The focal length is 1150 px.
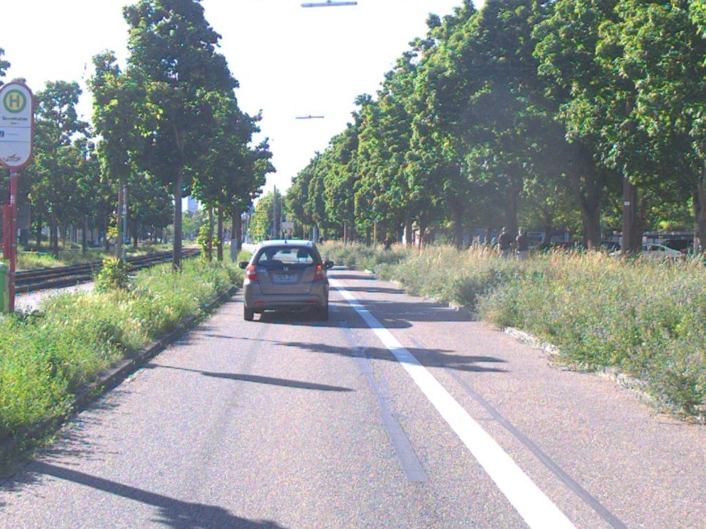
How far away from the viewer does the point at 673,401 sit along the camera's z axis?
10222mm

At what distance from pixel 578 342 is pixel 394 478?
6.95 metres

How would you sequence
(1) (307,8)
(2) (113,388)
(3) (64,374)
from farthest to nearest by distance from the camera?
(1) (307,8)
(2) (113,388)
(3) (64,374)

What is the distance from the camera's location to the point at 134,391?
11.7m

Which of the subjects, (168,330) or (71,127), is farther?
(71,127)

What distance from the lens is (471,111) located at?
4129 cm

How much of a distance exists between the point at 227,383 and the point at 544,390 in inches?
133

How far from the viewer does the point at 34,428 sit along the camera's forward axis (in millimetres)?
8877

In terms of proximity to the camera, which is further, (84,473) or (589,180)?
(589,180)

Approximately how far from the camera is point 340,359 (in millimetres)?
15017

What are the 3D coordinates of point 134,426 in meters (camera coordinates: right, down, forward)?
(-1.81, 1.27, 9.46)

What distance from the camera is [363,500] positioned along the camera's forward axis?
6.91m

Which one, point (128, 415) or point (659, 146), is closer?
point (128, 415)

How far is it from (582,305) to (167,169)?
710 inches

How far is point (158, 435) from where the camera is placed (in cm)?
903

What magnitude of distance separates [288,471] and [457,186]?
49.3 metres

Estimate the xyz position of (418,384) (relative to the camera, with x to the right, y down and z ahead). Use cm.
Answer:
(71, 123, 1238)

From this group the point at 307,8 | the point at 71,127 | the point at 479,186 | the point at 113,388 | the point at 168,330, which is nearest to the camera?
the point at 113,388

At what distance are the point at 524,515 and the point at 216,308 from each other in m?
19.2

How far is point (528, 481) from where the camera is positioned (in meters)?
7.51

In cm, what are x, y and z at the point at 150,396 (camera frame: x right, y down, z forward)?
(-199, 124, 1120)

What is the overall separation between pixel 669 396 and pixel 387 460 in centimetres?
339

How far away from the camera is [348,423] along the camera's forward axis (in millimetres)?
9640
